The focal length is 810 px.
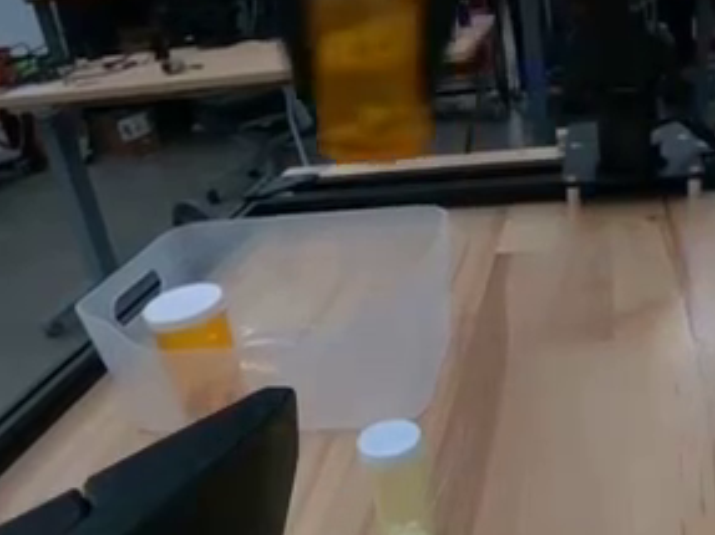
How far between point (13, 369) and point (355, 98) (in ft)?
9.264

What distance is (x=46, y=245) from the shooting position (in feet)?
13.100

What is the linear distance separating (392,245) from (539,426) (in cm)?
18.9

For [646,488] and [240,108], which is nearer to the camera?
[646,488]

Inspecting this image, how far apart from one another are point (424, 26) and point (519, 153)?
576 millimetres

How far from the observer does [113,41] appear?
3.771 meters

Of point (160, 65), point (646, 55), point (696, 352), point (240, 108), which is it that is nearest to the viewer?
point (696, 352)

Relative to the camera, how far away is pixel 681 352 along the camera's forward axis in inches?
17.80

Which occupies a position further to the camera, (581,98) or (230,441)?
(581,98)

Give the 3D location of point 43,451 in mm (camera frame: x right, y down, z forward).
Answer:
(-179, 107, 495)

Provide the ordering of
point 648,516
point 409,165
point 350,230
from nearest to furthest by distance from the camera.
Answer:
point 648,516 < point 350,230 < point 409,165

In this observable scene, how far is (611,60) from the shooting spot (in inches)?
25.51

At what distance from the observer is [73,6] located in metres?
3.750

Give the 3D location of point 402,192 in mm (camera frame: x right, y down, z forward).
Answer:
(46, -72, 791)

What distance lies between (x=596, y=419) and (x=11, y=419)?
0.344 meters

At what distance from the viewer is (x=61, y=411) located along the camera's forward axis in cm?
53.3

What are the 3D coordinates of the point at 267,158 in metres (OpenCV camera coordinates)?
(-0.423, -0.539, 4.120)

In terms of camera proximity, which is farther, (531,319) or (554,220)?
(554,220)

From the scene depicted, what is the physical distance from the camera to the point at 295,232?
0.574m

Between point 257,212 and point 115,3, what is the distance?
3.240 metres

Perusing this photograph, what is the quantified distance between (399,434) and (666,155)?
47.9cm

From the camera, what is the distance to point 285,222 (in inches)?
22.48

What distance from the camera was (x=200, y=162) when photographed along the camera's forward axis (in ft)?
14.224
